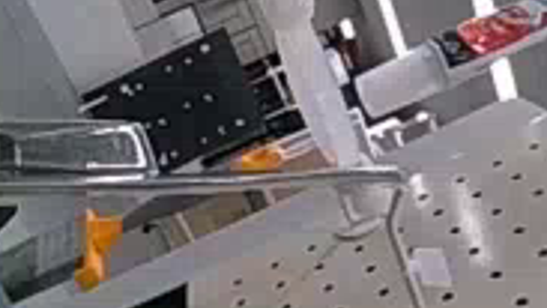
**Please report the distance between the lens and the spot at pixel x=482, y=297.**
33.5 cm

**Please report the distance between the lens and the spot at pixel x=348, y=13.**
707.6 cm

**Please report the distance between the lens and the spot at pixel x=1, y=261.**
42.3 cm

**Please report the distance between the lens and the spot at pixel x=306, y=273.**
42.7 cm

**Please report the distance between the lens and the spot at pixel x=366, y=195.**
46.8 cm

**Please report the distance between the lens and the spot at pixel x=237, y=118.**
462.1 cm

